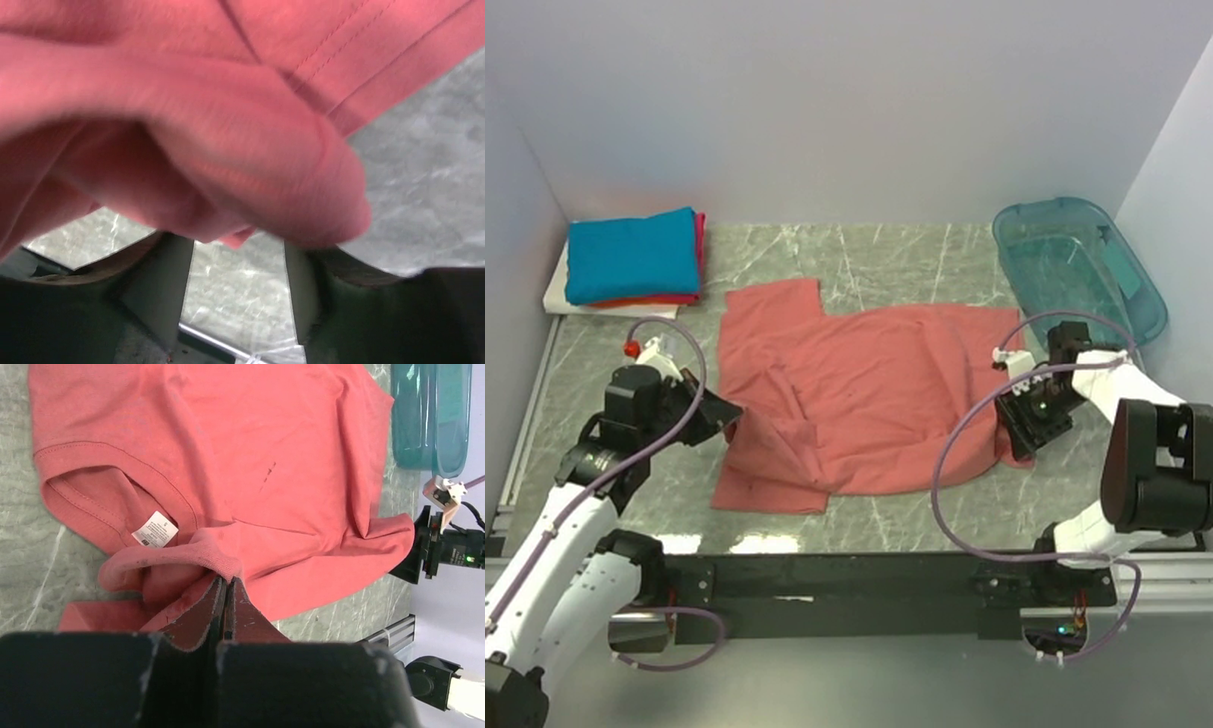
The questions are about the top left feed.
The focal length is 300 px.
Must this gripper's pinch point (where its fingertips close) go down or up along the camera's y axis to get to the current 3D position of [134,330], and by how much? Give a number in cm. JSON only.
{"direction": "down", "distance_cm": 1.8}

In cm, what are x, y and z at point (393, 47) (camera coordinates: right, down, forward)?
(4.8, -4.4, 9.7)

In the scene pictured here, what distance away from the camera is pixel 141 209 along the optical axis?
102 millimetres

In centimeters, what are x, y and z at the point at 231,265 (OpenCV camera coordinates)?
(-1.1, 5.6, 19.4)

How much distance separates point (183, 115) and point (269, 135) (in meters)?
0.022

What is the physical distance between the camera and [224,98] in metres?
0.077

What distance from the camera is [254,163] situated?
0.255ft

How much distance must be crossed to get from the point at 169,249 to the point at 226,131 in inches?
1.95

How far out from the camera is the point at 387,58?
0.100 m

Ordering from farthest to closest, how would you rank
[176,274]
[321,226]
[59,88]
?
[176,274], [321,226], [59,88]

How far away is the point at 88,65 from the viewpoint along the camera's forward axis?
70 mm

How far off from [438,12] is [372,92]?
0.096 ft

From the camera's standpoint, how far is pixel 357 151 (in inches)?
4.88

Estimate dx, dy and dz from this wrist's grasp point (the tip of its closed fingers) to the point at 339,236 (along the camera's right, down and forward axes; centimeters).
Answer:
(3.5, -0.1, -5.3)

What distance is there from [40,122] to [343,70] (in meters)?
0.094

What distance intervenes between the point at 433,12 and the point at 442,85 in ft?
0.081

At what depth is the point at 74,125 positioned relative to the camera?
0.261ft

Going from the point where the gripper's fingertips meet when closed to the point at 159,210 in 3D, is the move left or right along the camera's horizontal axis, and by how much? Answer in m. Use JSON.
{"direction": "left", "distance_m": 0.025}

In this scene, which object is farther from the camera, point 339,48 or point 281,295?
point 281,295

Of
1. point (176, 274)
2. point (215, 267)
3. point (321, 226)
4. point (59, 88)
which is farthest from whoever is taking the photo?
point (215, 267)

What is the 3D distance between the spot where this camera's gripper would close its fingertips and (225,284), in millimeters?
84

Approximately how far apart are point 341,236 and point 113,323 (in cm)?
6.9

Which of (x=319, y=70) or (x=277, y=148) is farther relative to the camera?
(x=319, y=70)

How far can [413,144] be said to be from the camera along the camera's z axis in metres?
0.117

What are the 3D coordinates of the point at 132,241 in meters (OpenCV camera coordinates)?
(-0.077, 0.040, 0.198)

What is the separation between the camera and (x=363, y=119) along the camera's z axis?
11.5 centimetres
